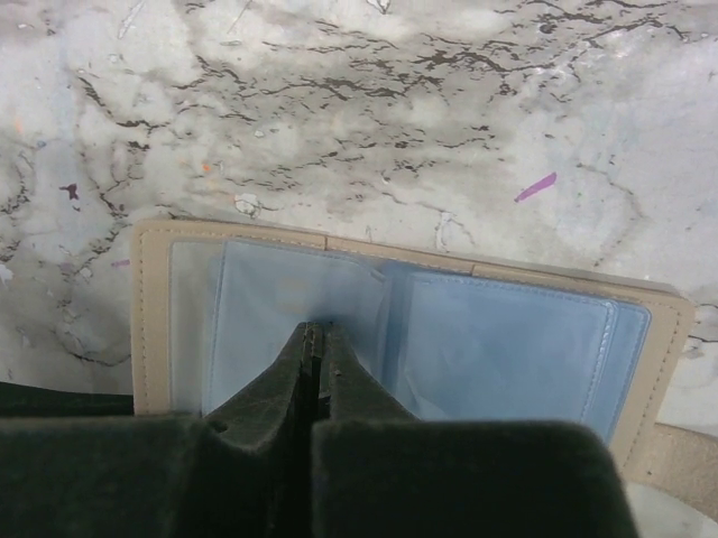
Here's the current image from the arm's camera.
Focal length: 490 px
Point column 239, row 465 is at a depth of 4.4 centimeters.
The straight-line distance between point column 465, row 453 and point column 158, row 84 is 14.3 centimeters.
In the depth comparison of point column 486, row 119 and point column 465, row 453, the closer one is point column 465, row 453.
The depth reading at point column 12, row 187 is 16.0 centimeters.
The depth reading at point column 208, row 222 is 15.0 centimeters.
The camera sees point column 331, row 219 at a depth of 14.4 centimeters.
